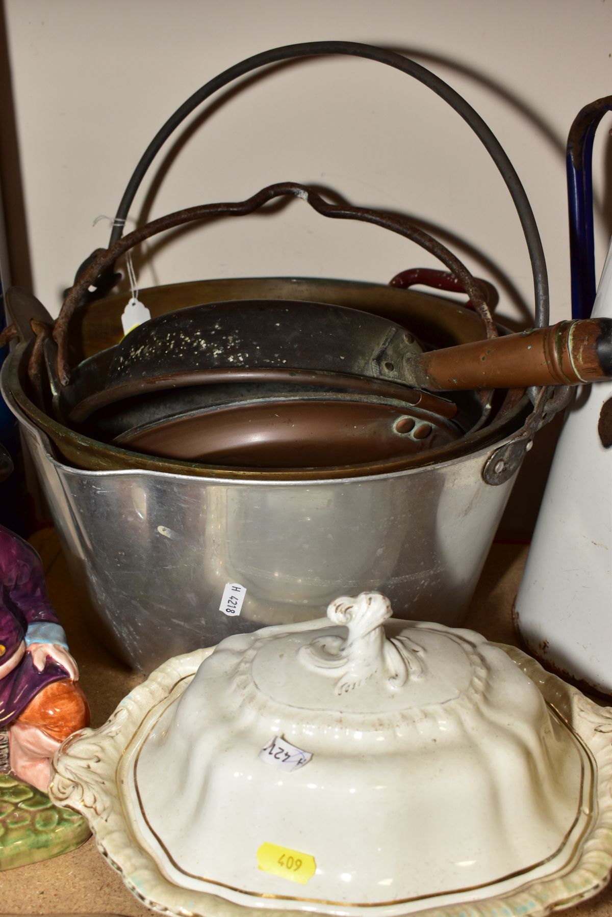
Q1. Distance of the yellow price label from the lens?
A) 23 inches
B) 179 inches
C) 46 inches
D) 91 inches
A1. A) 23 inches

Q2. I'm trying to figure out if the rusty iron handle at 251,207 or the tureen lid finial is closer to the camera. Which?
A) the rusty iron handle
B) the tureen lid finial
A2. B) the tureen lid finial

Q3. Which is nearer to us in this shot, the surface at 502,732 or the curved metal handle at 401,67?
A) the surface at 502,732
B) the curved metal handle at 401,67
A3. A) the surface at 502,732

Q4. The pan riveted lug at 525,438 vs the surface at 248,678: is the first one nearer the camera?
A) Yes
B) No
A4. B) No

Q5. Determine whether the surface at 78,3 is located at a distance greater than 19 inches from the camera.
A) Yes
B) No
A5. A) Yes

Q6. Find out if the surface at 207,343 is farther than 15 inches from the camera
A) No
B) Yes
A6. B) Yes

